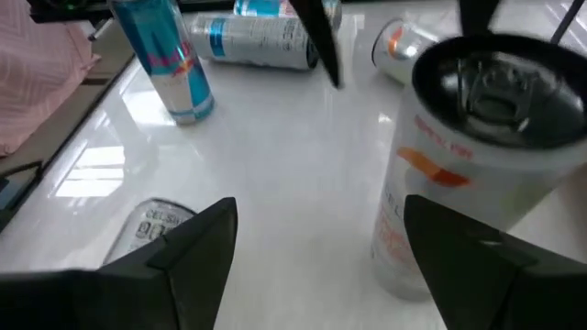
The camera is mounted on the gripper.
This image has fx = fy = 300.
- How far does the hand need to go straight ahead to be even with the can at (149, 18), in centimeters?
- about 17.0 cm
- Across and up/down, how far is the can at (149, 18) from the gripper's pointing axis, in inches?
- left 5.0 in and up 3.2 in
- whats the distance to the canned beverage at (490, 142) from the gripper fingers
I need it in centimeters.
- about 5.8 cm
